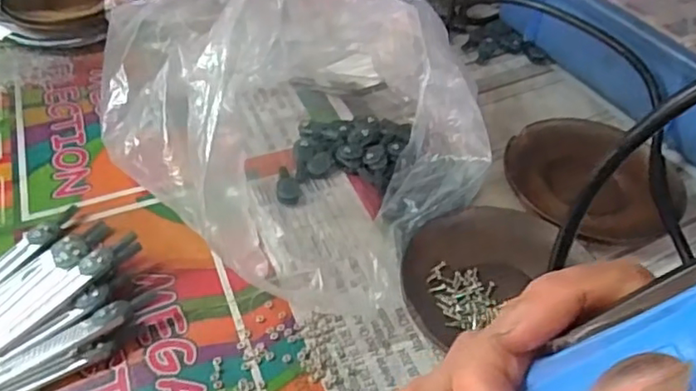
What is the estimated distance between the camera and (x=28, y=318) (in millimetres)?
312

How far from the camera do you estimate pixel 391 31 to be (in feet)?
1.369

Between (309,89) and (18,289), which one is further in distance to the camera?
(309,89)

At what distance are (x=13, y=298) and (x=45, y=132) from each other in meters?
0.162

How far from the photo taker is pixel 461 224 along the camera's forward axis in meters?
0.378

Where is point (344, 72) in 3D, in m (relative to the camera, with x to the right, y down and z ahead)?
(-0.003, -0.100, 0.489)

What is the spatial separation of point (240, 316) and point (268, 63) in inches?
7.52

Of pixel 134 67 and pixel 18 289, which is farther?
pixel 134 67

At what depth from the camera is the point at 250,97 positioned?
18.97 inches

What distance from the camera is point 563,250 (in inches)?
10.22

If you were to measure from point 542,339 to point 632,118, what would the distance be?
0.373 meters

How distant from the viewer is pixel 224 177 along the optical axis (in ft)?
1.197

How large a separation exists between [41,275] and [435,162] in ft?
0.797

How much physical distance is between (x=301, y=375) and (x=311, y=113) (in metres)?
0.221

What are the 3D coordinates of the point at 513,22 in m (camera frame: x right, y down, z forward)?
(0.154, -0.162, 0.561)

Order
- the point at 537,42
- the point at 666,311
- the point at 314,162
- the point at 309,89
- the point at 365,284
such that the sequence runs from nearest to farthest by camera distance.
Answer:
1. the point at 666,311
2. the point at 365,284
3. the point at 314,162
4. the point at 309,89
5. the point at 537,42

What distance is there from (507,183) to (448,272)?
94 mm

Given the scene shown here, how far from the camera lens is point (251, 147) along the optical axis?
17.43 inches

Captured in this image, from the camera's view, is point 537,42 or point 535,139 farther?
point 537,42

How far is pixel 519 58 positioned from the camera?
541 mm

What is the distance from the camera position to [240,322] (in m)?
0.336

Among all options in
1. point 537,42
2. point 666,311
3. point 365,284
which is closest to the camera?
point 666,311

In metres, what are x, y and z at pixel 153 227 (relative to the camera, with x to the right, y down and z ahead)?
(-0.122, 0.020, 0.380)
